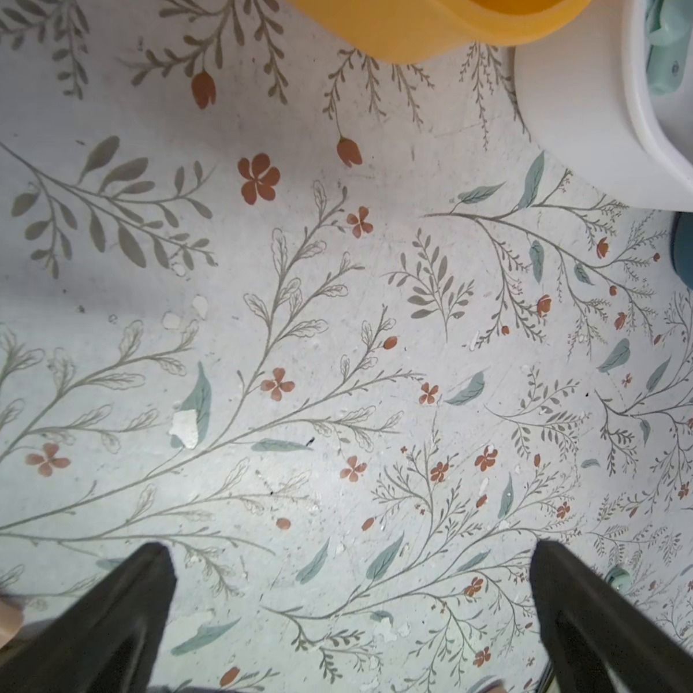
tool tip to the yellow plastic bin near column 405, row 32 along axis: 85 mm
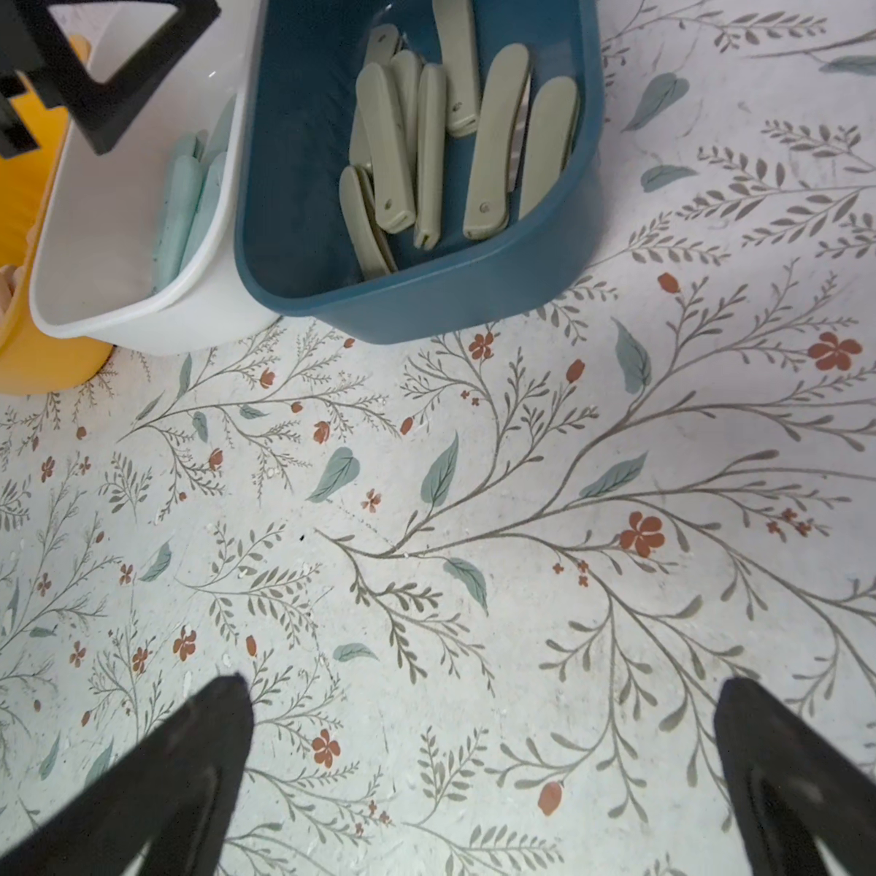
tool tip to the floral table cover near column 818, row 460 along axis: 87 mm
